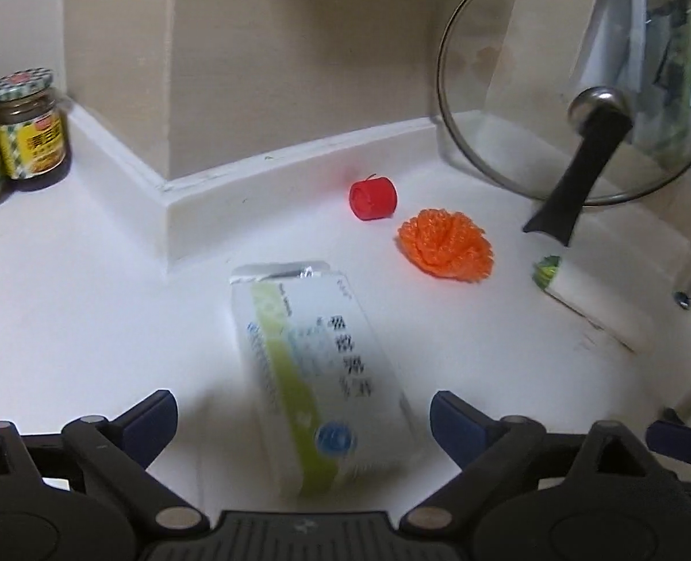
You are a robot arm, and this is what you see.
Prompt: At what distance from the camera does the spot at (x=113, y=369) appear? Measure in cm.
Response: approximately 20.2 cm

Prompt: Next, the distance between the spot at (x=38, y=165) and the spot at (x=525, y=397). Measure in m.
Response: approximately 0.419 m

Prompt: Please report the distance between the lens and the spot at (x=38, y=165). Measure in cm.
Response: approximately 28.7 cm

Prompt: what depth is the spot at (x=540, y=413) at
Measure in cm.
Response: approximately 24.6 cm

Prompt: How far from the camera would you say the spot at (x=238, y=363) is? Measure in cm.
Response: approximately 22.6 cm

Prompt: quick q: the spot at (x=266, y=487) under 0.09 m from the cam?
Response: no

